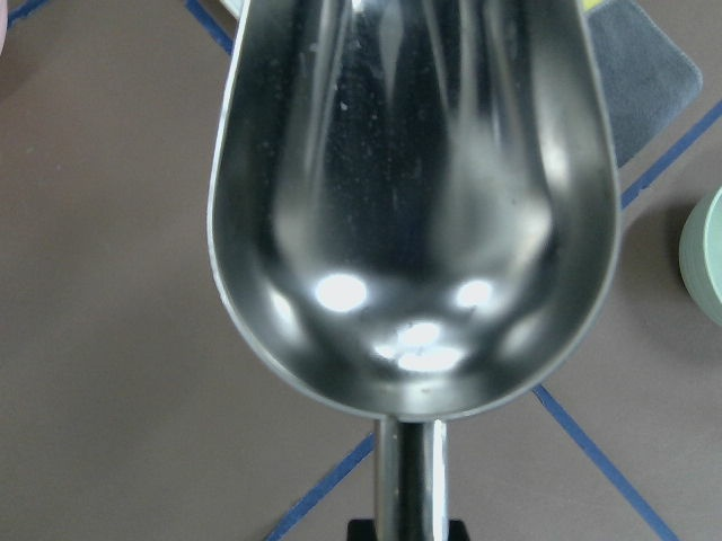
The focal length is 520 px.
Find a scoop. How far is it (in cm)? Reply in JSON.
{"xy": [414, 202], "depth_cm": 17.6}
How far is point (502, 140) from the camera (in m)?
0.172
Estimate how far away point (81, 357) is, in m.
0.345
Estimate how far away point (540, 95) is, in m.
0.164
